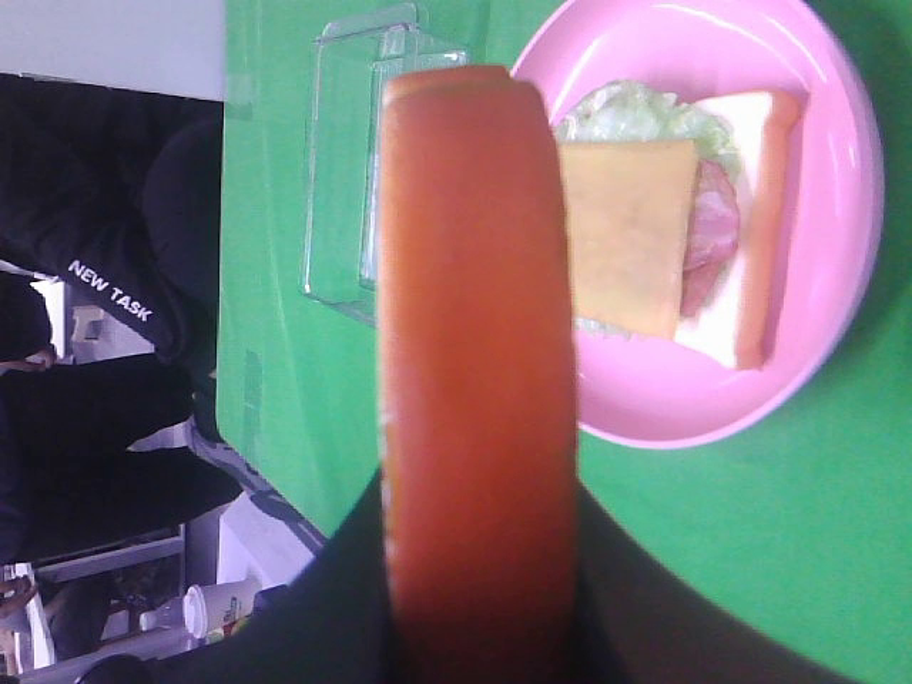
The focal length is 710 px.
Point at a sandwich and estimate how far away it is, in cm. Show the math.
Position in the image: (676, 184)
Edges: (650, 335), (680, 102)
Size in pixels = √((680 - 650)² + (335 - 102)²) = 235 px
Real size ≈ 9.9 cm
Depth = focal length × real size / size in pixels = 710 × 9.9 / 235 = 29.9 cm
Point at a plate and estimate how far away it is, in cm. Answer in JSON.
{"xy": [650, 392], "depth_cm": 33.2}
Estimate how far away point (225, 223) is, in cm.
80.6
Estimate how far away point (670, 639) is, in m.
0.066
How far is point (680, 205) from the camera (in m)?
0.292
